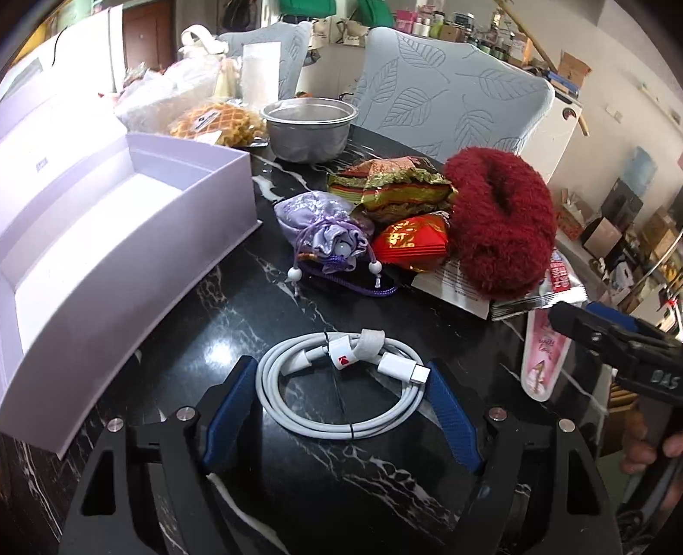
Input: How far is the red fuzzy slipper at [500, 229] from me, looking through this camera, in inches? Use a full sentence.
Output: The red fuzzy slipper at [500, 229] sits 4.4 in from the camera.
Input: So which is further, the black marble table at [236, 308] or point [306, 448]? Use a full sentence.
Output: In this photo, of the black marble table at [236, 308] and point [306, 448], the more distant one is the black marble table at [236, 308].
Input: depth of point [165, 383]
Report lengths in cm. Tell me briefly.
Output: The range from the camera to point [165, 383] is 10.7 cm.
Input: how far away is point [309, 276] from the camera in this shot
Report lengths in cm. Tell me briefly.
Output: Along the camera's viewing axis, point [309, 276] is 16.0 cm out.
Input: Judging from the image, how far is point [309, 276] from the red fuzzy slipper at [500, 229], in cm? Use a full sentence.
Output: The estimated distance from the red fuzzy slipper at [500, 229] to point [309, 276] is 11.1 cm.
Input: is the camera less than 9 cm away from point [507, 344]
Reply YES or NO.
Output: NO.
